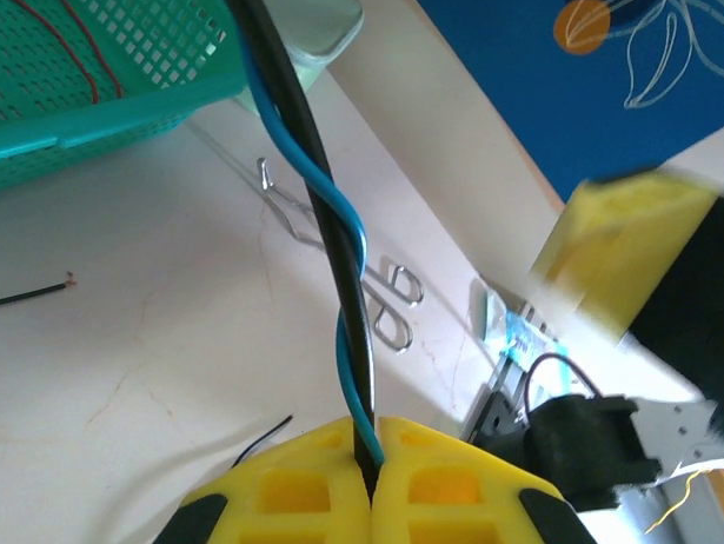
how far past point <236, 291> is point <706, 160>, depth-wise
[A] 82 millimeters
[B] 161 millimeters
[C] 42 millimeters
B

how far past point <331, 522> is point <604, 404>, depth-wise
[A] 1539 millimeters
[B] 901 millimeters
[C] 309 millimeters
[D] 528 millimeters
C

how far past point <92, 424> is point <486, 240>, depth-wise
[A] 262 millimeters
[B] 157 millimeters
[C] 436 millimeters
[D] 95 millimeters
C

